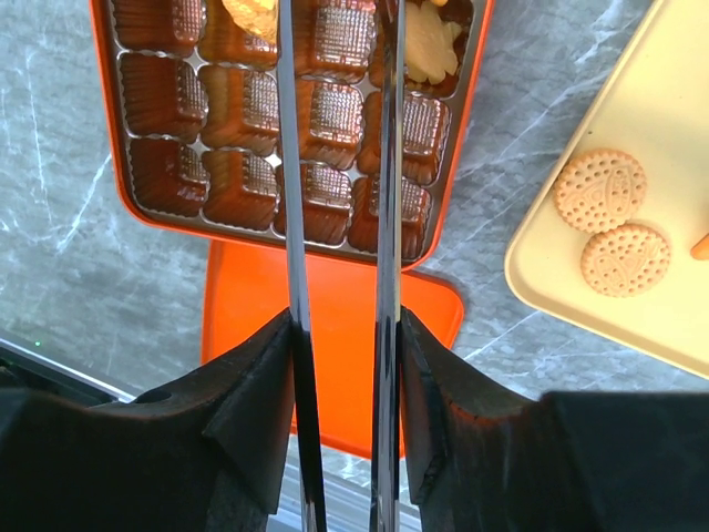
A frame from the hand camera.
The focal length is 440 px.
Prompt: What would the camera-frame (x right, y down, z forward) coordinates of the cookies be, in centimetres, if you shifted the origin to the gripper's fingertips?
Response: (13.8, -5.9, 9.4)

